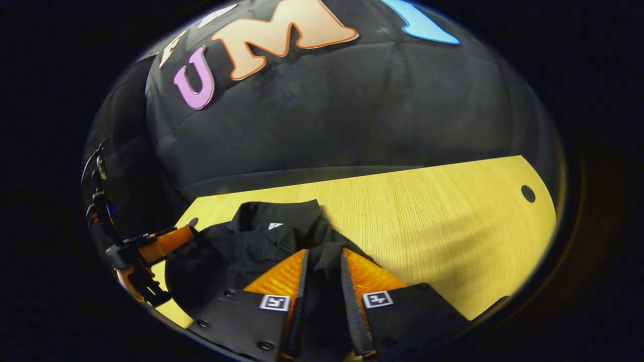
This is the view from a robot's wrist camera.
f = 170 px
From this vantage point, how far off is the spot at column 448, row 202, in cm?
20.1 centimeters
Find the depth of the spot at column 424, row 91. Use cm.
24.0 centimeters
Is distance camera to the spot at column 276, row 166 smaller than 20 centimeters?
no
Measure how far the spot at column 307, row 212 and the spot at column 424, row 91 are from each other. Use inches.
15.5 inches
